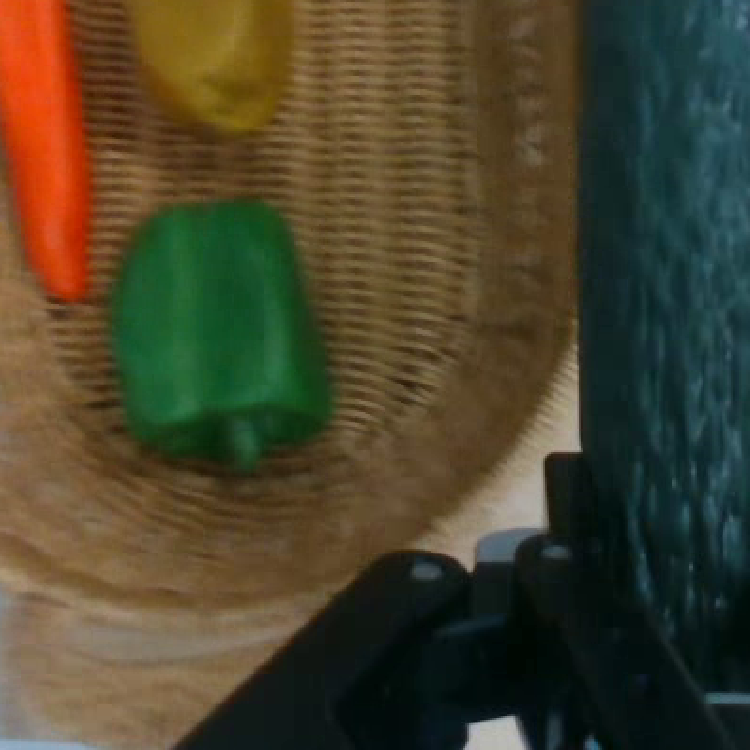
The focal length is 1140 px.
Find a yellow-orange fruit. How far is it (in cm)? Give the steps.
Pixel: (209, 6)
Opposite edges: (130, 9), (293, 9)
Span in pixels = 293 − 130 = 163 px
True span ≈ 5.7 cm
Depth = focal length × true span / span in pixels = 1140 × 5.7 / 163 = 39.9 cm
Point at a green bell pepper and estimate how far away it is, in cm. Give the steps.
Pixel: (221, 333)
Opposite edges: (186, 204), (244, 471)
Span in pixels = √((244 − 186)² + (471 − 204)²) = 273 px
True span ≈ 9.2 cm
Depth = focal length × true span / span in pixels = 1140 × 9.2 / 273 = 38.4 cm
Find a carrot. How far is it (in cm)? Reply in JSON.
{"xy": [25, 65], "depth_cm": 41.3}
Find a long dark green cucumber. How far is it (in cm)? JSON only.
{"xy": [688, 215], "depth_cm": 14.6}
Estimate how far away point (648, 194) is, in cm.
14.6
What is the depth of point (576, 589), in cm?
12.3
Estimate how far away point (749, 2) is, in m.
0.145
